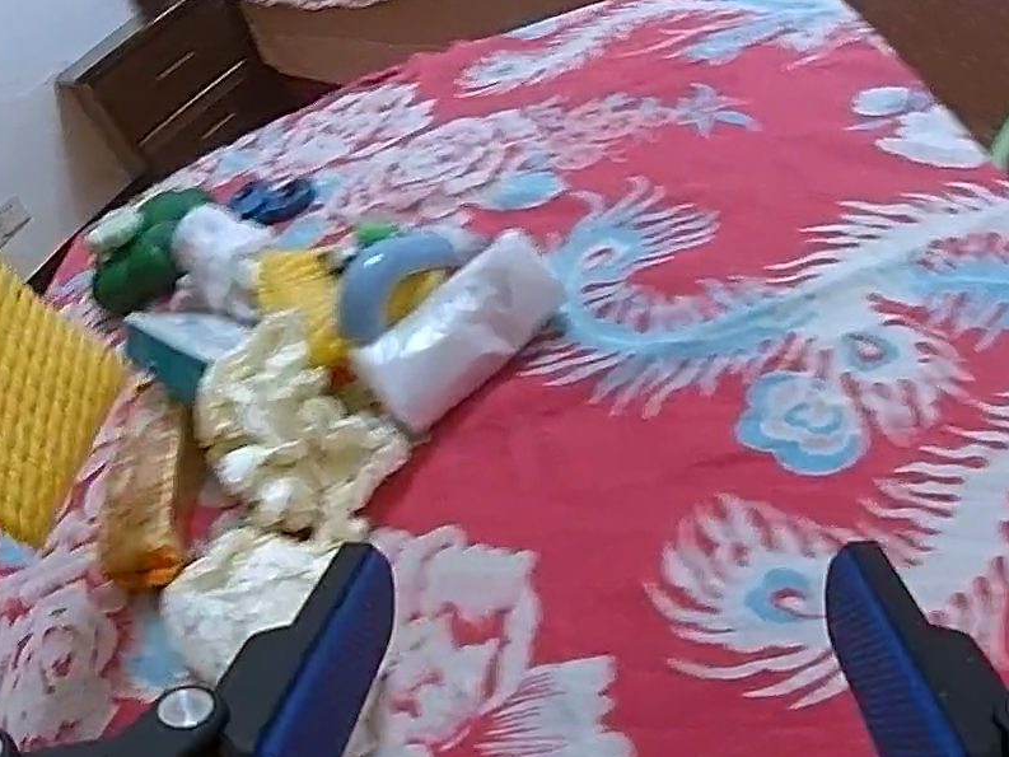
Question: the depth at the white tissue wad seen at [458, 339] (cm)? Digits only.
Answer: 24.6

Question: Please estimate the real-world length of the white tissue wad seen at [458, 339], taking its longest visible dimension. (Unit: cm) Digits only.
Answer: 7.0

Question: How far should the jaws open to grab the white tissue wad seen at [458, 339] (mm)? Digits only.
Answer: 33

